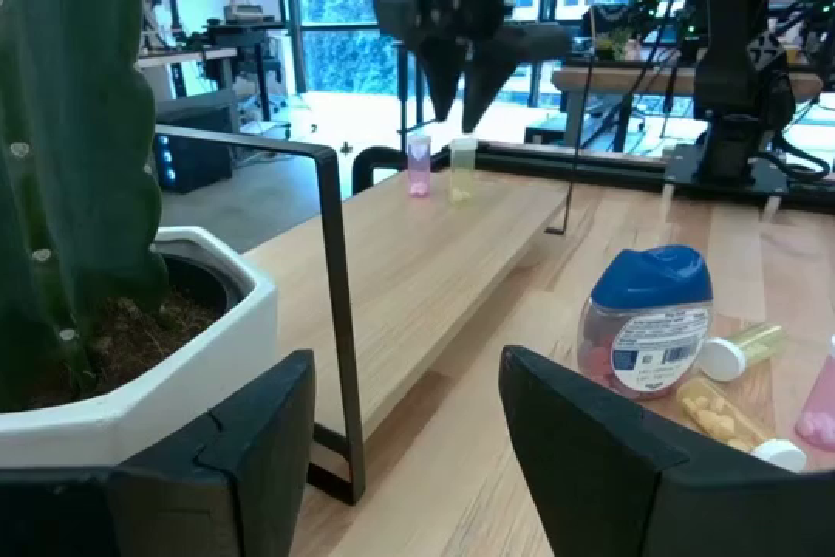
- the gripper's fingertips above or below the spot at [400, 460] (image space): above
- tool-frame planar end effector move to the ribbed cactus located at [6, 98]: left 0.09 m, up 0.06 m
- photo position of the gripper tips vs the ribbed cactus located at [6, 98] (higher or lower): lower
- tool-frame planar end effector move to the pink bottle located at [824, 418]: right 0.25 m, down 0.11 m
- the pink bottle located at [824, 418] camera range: 0.27 m
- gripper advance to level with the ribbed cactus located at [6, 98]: 0.02 m
